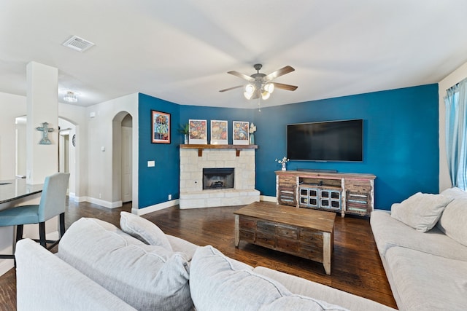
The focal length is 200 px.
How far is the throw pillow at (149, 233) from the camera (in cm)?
124.9
